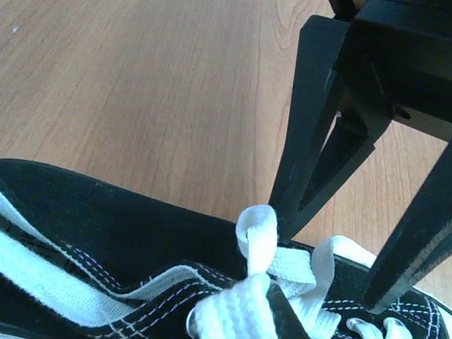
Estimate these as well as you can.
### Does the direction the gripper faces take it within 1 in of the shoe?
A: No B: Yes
A

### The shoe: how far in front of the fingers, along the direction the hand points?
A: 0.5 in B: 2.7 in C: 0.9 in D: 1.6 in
C

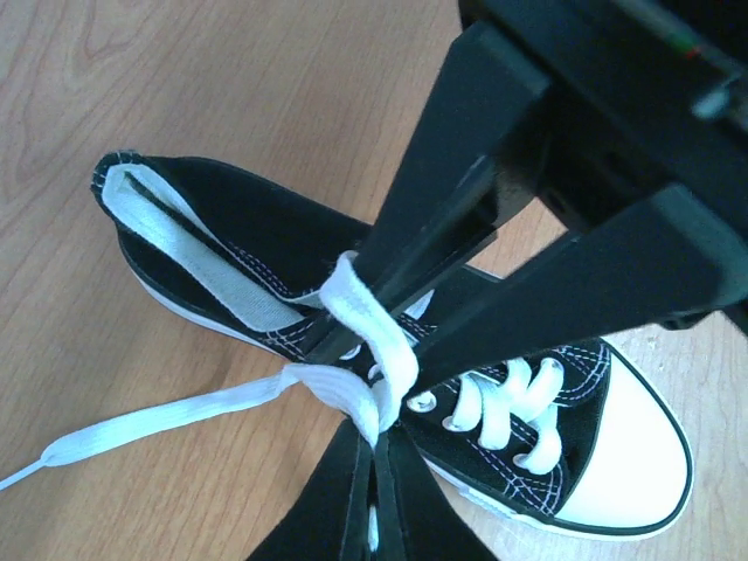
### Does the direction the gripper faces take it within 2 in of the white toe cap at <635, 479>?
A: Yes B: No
B

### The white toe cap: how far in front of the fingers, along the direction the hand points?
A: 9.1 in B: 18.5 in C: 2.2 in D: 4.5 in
C

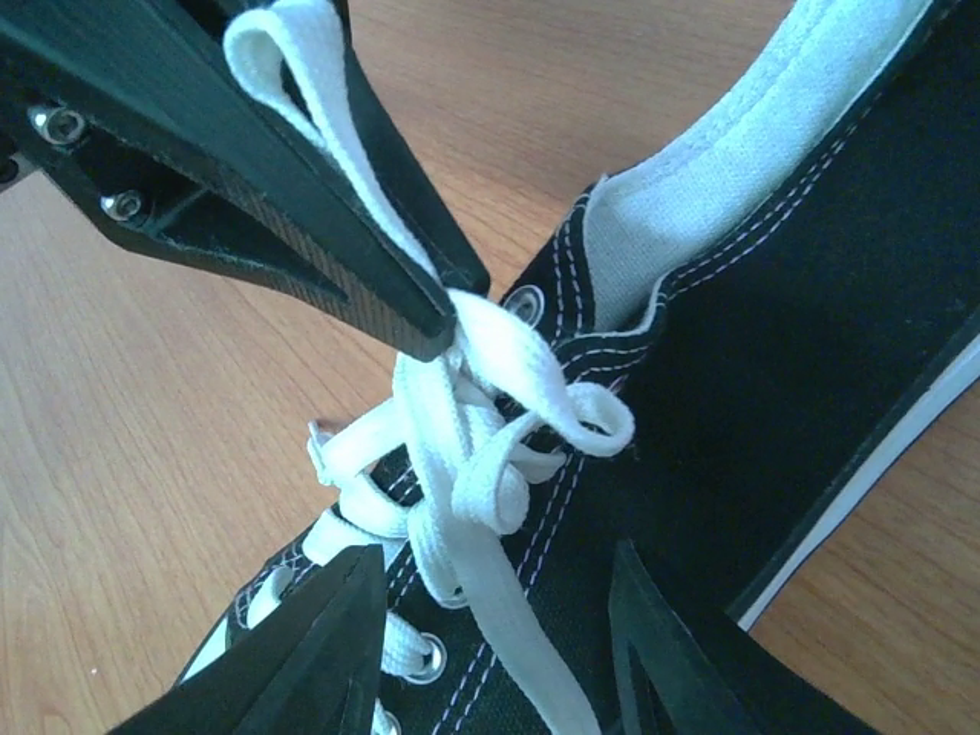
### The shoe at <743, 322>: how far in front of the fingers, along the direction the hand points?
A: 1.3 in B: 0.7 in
A

